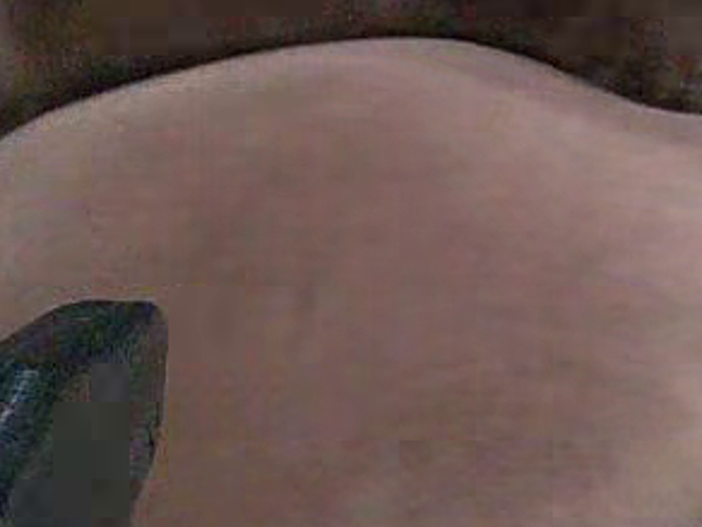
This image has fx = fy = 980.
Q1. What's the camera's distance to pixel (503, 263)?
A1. approx. 56.8 centimetres

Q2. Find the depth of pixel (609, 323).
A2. approx. 54.0 centimetres

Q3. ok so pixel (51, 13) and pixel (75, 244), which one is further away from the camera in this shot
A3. pixel (51, 13)

